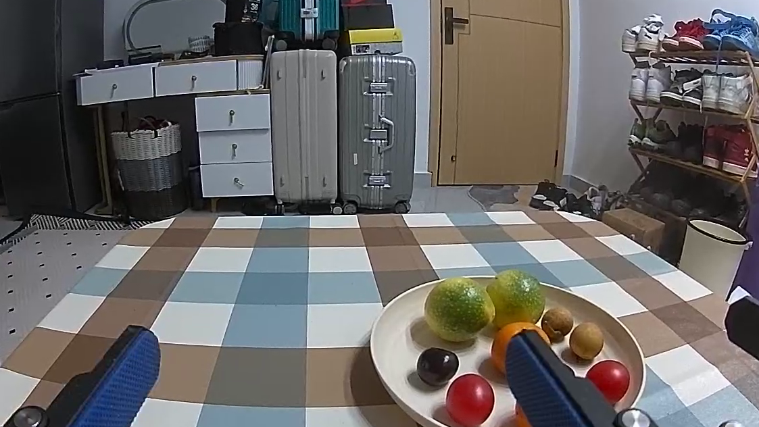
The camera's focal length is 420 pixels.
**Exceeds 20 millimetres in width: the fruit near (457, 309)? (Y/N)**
Y

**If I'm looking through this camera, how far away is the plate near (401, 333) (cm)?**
Somewhere near 33.5 centimetres.

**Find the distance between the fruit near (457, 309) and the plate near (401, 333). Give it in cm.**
I'd say 5.5 centimetres.

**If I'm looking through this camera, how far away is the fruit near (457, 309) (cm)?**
The camera is 30.7 centimetres from the fruit near (457, 309).

